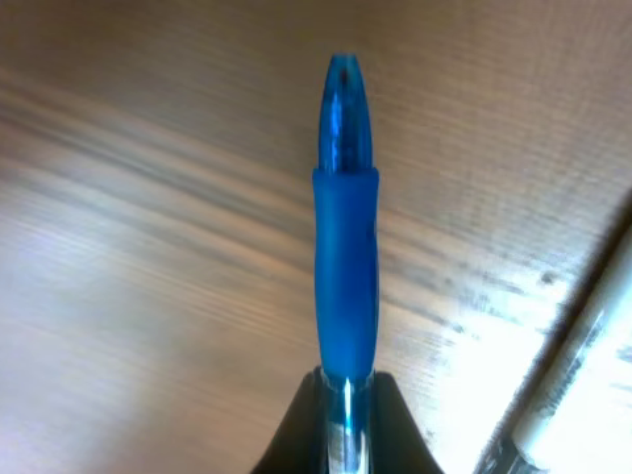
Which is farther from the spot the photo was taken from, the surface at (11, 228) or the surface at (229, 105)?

surface at (11, 228)

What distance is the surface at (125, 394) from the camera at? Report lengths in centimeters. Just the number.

18.9

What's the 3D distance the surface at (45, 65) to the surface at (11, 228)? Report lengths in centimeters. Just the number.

6.6

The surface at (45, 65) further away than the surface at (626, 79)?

yep

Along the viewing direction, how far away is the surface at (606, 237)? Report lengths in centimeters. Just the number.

10.6

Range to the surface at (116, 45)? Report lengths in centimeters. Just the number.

12.1

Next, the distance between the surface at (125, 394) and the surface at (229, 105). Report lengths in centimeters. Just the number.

13.7

